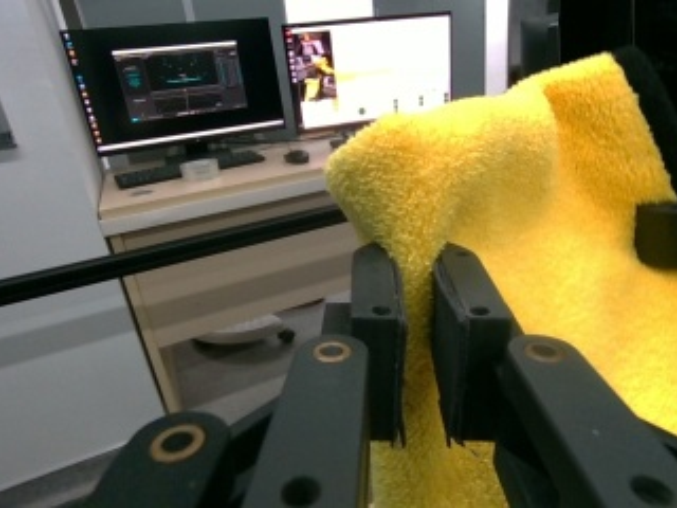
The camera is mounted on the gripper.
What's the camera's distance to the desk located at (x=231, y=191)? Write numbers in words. one hundred twenty-five centimetres
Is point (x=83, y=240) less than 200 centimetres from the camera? yes
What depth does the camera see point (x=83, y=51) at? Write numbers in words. one hundred thirty-eight centimetres
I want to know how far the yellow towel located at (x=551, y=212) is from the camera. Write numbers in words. fifteen centimetres
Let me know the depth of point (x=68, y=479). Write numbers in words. one hundred twenty-nine centimetres
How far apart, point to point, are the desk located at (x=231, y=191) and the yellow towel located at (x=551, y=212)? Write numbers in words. one hundred sixteen centimetres
